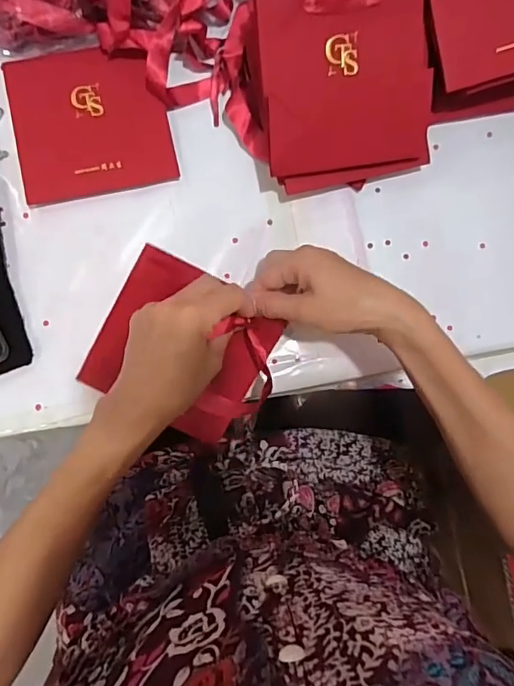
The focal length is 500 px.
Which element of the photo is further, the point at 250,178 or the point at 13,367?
the point at 250,178

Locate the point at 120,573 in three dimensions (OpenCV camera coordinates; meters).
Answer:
(-0.118, 0.199, 0.426)

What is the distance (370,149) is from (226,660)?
40.6 cm

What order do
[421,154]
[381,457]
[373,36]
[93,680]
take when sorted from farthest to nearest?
1. [381,457]
2. [421,154]
3. [373,36]
4. [93,680]

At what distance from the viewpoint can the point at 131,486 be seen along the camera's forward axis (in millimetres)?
527

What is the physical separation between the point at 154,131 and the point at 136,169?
41 mm

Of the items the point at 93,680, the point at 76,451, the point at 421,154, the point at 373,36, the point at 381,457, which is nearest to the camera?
the point at 93,680

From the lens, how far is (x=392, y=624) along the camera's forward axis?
258 mm

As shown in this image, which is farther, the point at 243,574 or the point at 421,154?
the point at 421,154

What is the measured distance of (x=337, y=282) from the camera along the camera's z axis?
0.366 m

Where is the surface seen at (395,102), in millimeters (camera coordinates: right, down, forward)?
(120, -210, 436)

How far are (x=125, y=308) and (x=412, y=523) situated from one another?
1.261 feet

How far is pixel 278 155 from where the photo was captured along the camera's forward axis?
429 mm

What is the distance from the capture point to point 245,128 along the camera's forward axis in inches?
17.89

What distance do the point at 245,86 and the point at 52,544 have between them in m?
0.409

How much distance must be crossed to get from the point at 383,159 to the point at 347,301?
0.175 metres

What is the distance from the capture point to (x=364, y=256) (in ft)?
1.572

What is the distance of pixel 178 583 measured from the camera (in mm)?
320

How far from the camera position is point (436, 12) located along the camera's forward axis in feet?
1.381

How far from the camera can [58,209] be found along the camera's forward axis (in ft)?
1.437

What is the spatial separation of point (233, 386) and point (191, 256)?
130 millimetres

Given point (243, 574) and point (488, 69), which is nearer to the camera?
point (243, 574)

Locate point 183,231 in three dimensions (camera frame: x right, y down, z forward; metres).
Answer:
(-0.071, -0.106, 0.465)
